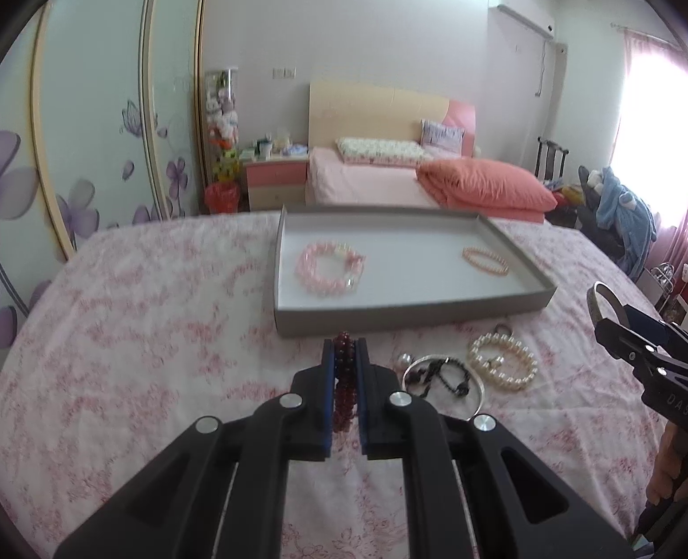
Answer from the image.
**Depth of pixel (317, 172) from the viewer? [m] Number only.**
1.57

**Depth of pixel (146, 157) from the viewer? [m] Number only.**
1.04

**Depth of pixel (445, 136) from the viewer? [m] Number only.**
1.93

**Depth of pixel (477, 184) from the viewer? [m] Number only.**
1.11

